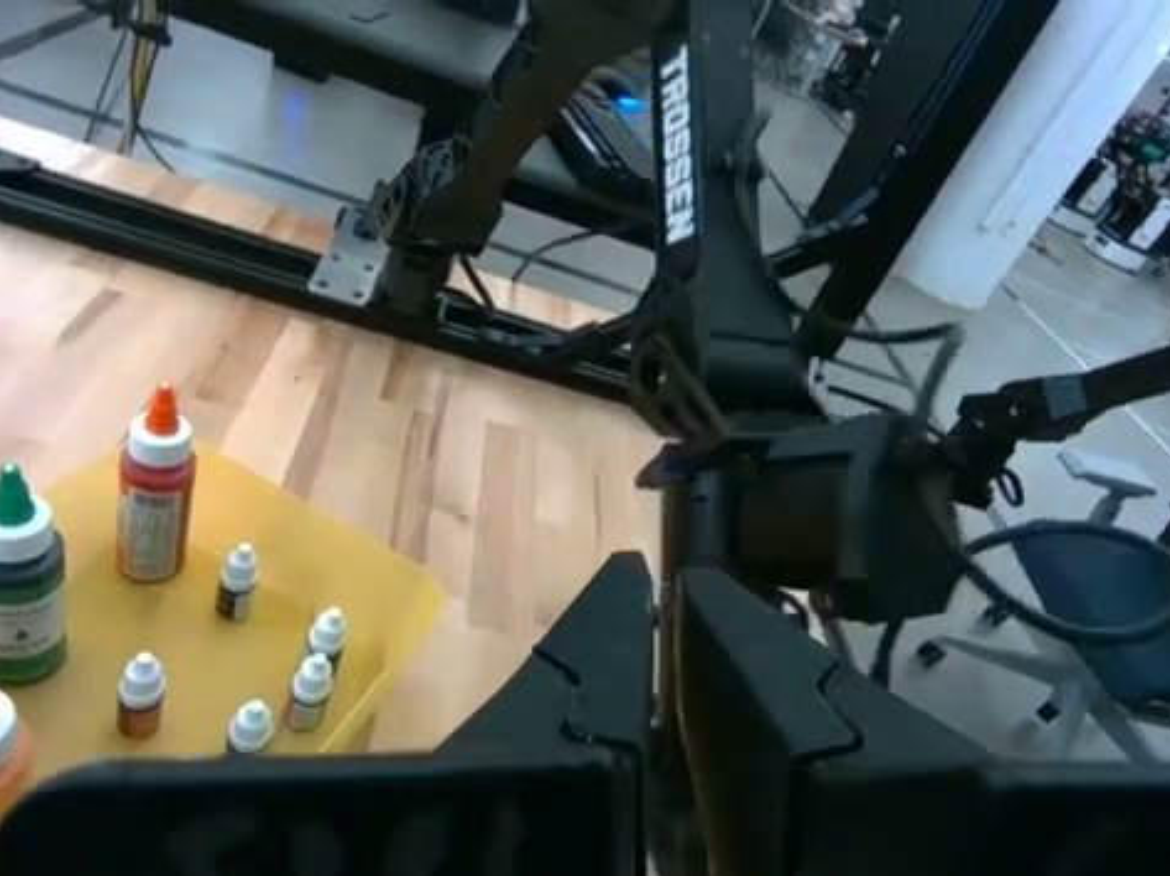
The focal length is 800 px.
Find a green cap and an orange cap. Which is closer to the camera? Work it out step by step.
Green cap: pixel (11, 511), depth ≈ 31.5 cm
Orange cap: pixel (164, 407), depth ≈ 37.9 cm
Depths: 31.5 < 37.9
Closer: green cap
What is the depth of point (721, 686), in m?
0.078
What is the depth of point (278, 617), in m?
0.445
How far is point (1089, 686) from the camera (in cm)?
183.9
